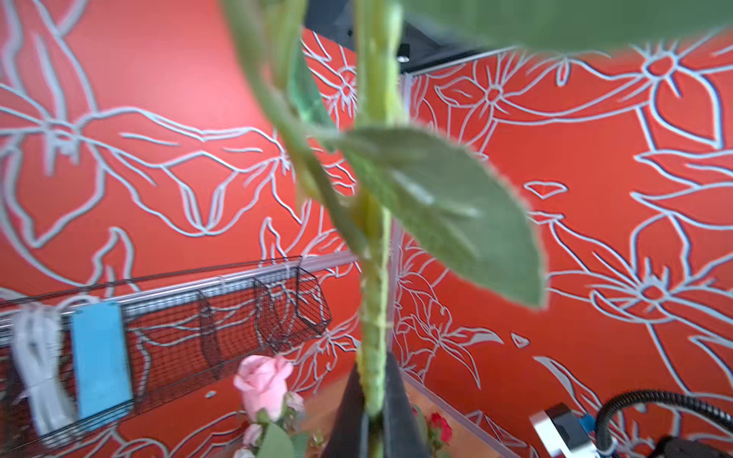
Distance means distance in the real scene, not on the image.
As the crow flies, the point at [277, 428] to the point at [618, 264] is 65.7 centimeters.
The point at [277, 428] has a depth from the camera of 25.2 centimeters.
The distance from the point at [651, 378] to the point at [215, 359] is 90.6 centimeters.
